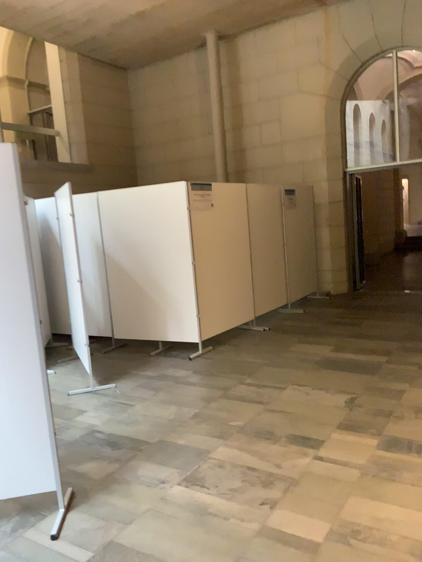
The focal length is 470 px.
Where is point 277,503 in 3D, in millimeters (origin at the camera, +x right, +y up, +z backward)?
(337, -1156, -2418)

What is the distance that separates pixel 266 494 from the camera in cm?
250

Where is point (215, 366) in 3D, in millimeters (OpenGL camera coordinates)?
(36, -895, -4789)

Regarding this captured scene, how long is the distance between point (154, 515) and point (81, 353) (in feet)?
6.98

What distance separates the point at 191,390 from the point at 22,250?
227 cm

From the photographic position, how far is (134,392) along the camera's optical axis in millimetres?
4195

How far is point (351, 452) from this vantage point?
9.39ft

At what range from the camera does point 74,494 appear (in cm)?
264

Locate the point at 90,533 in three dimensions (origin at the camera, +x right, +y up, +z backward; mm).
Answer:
(-599, -1252, -2301)

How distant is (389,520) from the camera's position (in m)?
2.23

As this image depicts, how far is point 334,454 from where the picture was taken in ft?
9.36

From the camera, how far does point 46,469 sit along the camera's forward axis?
2.48m

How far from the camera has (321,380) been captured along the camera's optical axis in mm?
4125

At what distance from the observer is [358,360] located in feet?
14.9

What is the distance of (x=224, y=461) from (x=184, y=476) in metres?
0.27

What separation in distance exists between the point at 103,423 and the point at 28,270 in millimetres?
1690
